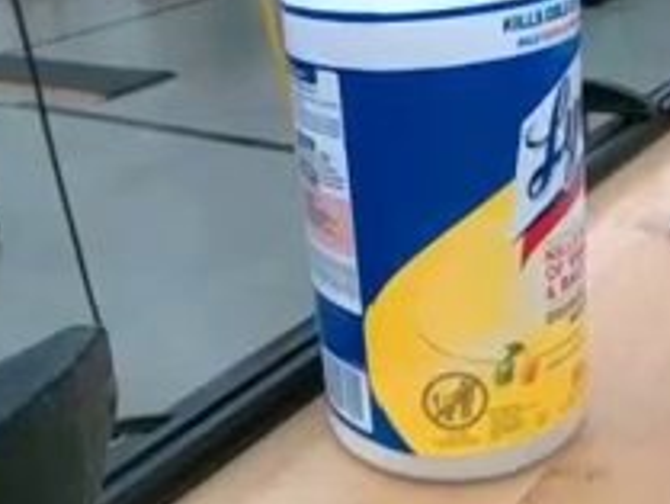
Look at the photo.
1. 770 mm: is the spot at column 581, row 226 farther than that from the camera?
no
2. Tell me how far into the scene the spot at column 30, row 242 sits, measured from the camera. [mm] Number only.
2704
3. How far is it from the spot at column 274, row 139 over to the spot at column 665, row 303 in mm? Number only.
2782
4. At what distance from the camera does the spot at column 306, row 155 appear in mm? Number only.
355
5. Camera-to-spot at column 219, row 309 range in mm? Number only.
2223
